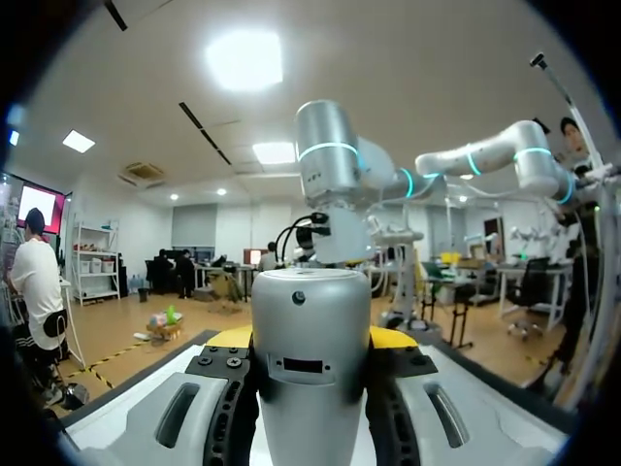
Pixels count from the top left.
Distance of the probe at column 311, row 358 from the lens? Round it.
7 cm
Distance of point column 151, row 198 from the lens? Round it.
402 cm
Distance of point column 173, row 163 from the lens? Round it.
280 cm
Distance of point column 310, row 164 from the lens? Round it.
30 cm
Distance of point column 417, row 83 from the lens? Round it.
140 cm
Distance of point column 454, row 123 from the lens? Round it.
188 cm
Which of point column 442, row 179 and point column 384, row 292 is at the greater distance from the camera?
point column 384, row 292
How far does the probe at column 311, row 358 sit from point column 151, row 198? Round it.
592 cm
